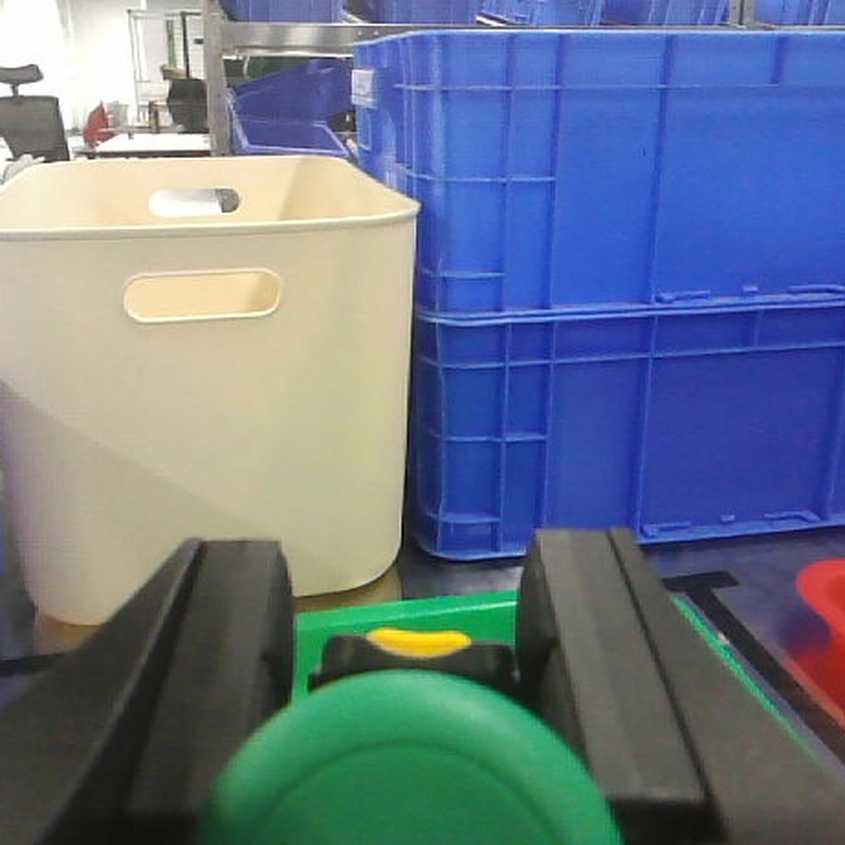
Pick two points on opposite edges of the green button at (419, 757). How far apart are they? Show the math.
Actual size ~ 2.8 cm
Opposite edges: (233, 757), (574, 757)
Apparent size = 574 - 233 = 341 px
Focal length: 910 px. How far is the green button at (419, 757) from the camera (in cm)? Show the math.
Depth = focal length * actual size / apparent size = 910 * 2.8 / 341 = 7.5 cm
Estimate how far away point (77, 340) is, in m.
0.452
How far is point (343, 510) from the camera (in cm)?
52.0
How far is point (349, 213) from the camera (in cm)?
66.7
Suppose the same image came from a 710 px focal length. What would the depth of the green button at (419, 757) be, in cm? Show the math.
Depth = focal length * actual size / apparent size = 710 * 2.8 / 341 = 5.8 cm
